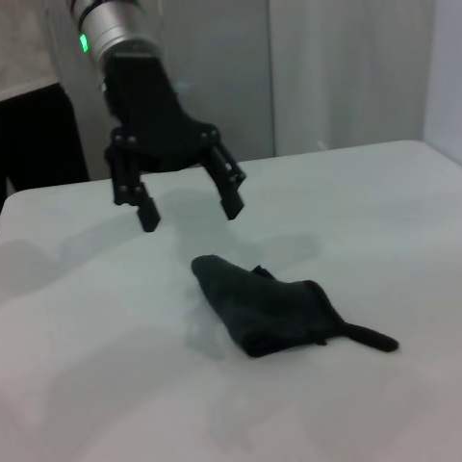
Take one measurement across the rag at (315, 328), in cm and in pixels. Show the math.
Real span ≈ 16.3 cm
Edge pixels: (205, 297), (394, 350)
Span in the image = √((394 − 205)² + (350 − 297)²) = 196 px
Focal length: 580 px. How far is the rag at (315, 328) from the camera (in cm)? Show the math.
Depth = focal length × real span / span in the image = 580 × 16.3 / 196 = 48.2 cm
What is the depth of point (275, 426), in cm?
39.5
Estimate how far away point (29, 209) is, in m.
0.710
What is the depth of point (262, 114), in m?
1.658
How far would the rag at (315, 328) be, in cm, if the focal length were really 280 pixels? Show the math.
Depth = focal length × real span / span in the image = 280 × 16.3 / 196 = 23.3 cm
